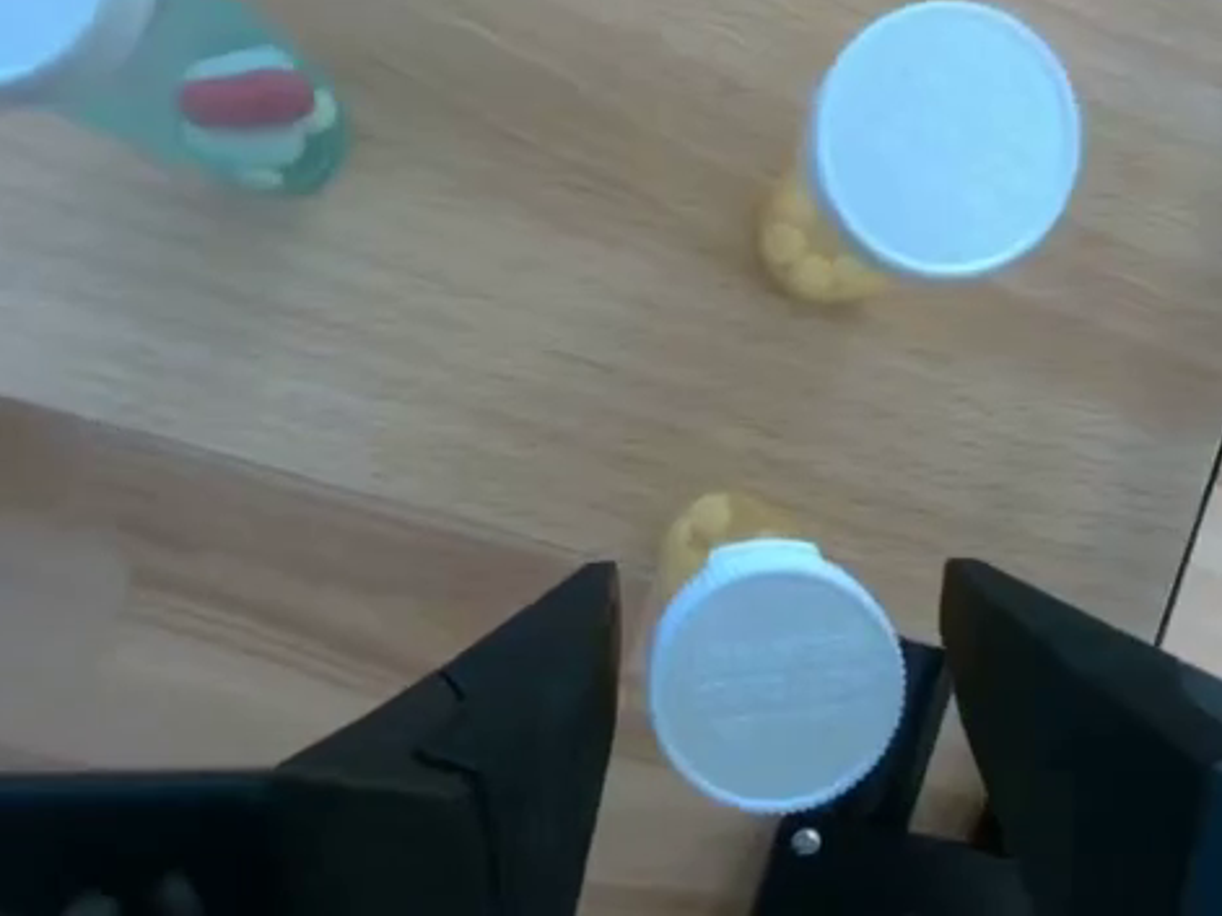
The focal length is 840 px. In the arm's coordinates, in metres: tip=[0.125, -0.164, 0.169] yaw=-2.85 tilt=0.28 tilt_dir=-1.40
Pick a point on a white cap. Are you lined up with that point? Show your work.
White cap: at (777, 686)
Spot straight below the gripper: (795, 592)
Gap right in the picture ~ -0.006 m
Gap up in the picture ~ -0.002 m
Picture right, in the arm's axes = (cos(yaw), sin(yaw)) = (cos(-2.85), sin(-2.85)) = (-0.958, -0.287)
Picture up, in the arm's axes = (-sin(yaw), cos(yaw)) = (0.287, -0.958)
Move = gap right * picture right + gap up * picture up = -0.006 * (-0.958, -0.287) + (-0.002) * (0.287, -0.958) = (0.005, 0.004) m
Goal = tip + move = (0.125, -0.164) + (0.005, 0.004) = (0.130, -0.160) m
Length of the move = sqrt(0.005**2 + 0.004**2) = 0.006 m
Lined up (within 0.02 m)? 0.006 < 0.02, so yes
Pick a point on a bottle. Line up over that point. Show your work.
Bottle: at (146, 58)
Spot straight below the gripper: (795, 592)
Gap right in the picture ~ -0.069 m
Gap up in the picture ~ 0.059 m
Picture right, in the arm's axes = (cos(yaw), sin(yaw)) = (cos(-2.85), sin(-2.85)) = (-0.958, -0.287)
Picture up, in the arm's axes = (-sin(yaw), cos(yaw)) = (0.287, -0.958)
Move = gap right * picture right + gap up * picture up = -0.069 * (-0.958, -0.287) + 0.059 * (0.287, -0.958) = (0.083, -0.037) m
Goal = tip + move = (0.125, -0.164) + (0.083, -0.037) = (0.208, -0.201) m
Length of the move = sqrt(0.083**2 + (-0.037)**2) = 0.091 m
Lined up to begin with (within 0.02 m)? 0.091 >= 0.02, so no
